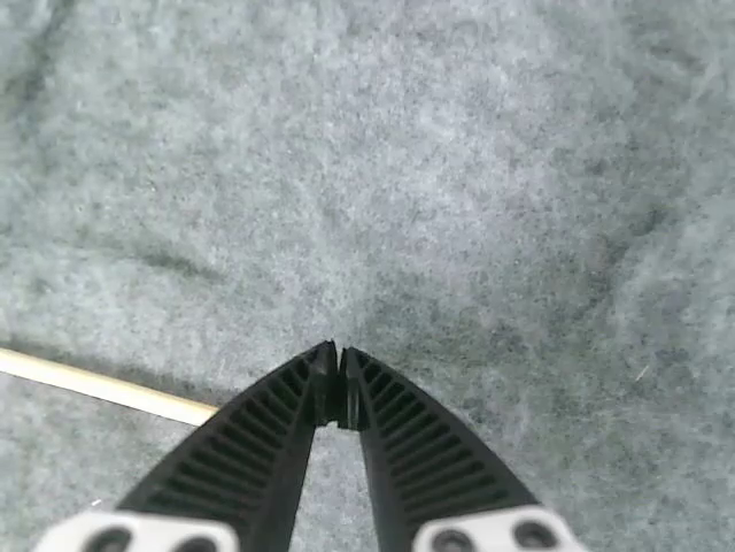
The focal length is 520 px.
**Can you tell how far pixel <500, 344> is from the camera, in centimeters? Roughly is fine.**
Depth: 14 cm.

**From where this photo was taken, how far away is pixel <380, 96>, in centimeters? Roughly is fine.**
14 cm or so.

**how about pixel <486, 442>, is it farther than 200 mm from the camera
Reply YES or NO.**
NO

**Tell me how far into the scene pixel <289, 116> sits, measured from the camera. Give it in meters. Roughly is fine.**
I'd say 0.14 m.

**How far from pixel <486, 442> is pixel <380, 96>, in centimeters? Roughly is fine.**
10 cm

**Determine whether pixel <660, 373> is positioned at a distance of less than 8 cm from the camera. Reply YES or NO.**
NO

